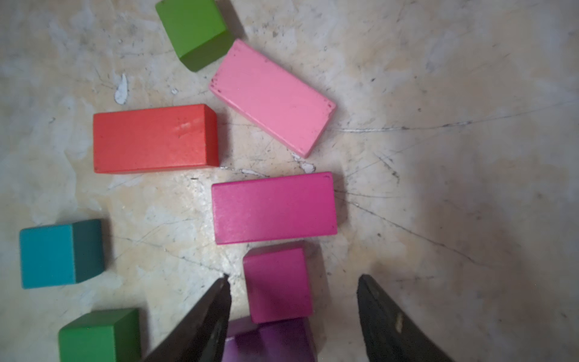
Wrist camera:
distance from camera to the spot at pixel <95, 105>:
12.3 cm.
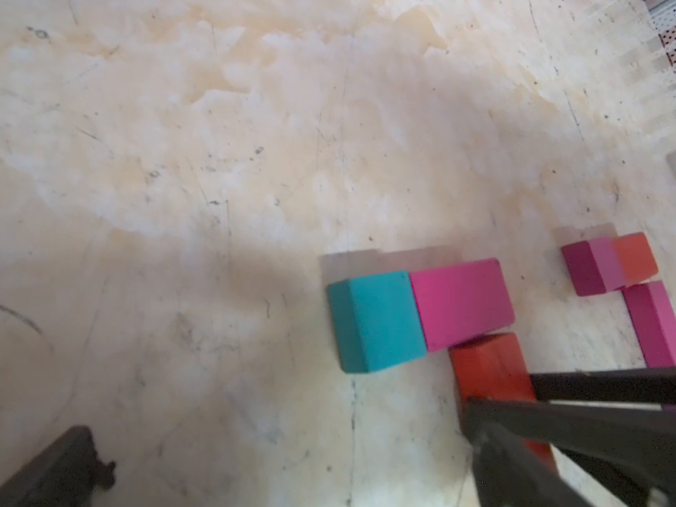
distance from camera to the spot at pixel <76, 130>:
10.6 cm.
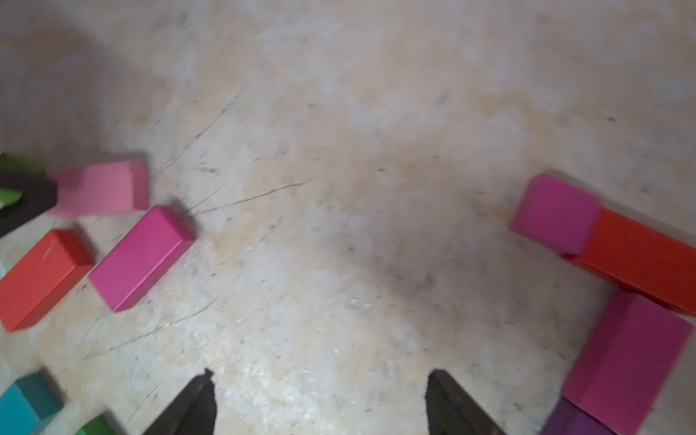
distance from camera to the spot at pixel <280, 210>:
19.4 cm.
